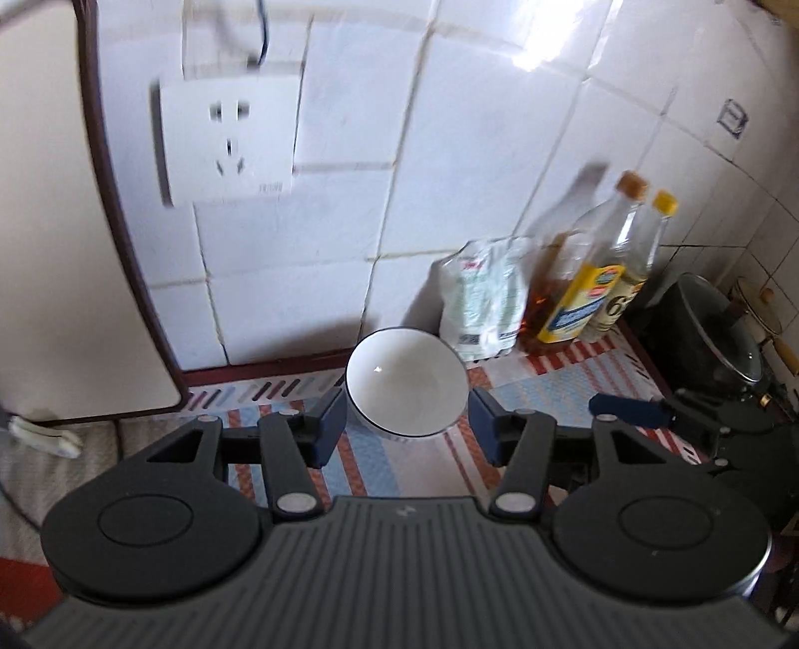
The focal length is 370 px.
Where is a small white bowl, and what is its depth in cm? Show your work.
Pixel: (406, 382)
Edge pixels: (346, 382), (468, 382)
Span in pixels = 468 - 346 = 122 px
Physical span: about 11.8 cm
Distance = focal length * physical span / span in pixels = 370 * 11.8 / 122 = 35.8 cm
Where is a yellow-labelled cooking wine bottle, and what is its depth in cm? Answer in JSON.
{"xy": [589, 264], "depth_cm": 36.3}
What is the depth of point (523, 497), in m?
0.060
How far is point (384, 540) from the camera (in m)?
0.051
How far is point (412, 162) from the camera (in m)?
0.269
